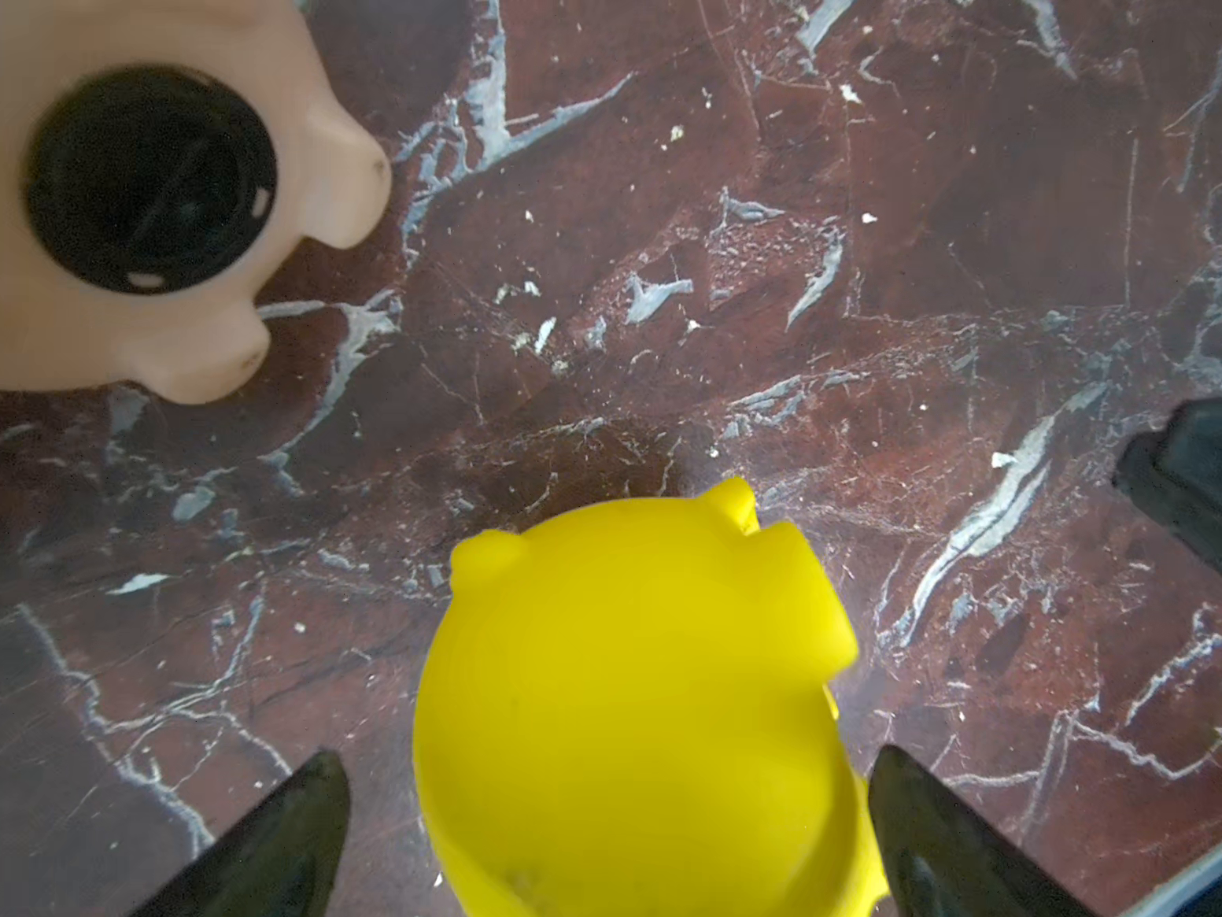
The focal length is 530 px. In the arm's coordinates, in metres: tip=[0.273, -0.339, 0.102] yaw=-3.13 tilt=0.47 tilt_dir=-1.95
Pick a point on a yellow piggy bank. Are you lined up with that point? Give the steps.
Yellow piggy bank: pixel (629, 678)
Where the gripper would land: (606, 770)
Error right in the image ≈ 0.004 m
Error up in the image ≈ 0.015 m
Image right, in the arm's axes = (cos(yaw), sin(yaw)) = (cos(-3.13), sin(-3.13)) = (-1.000, -0.012)
Image up, in the arm's axes = (-sin(yaw), cos(yaw)) = (0.012, -1.000)
Move = error right * image right + error up * image up = 0.004 * (-1.000, -0.012) + 0.015 * (0.012, -1.000) = (-0.004, -0.015) m
Goal = tip + move = (0.273, -0.339) + (-0.004, -0.015) = (0.269, -0.354) m
Length of the move = sqrt((-0.004)^2 + (-0.015)^2) = 0.016 m
Lined up (within 0.02 m)? 0.016 < 0.02, so yes
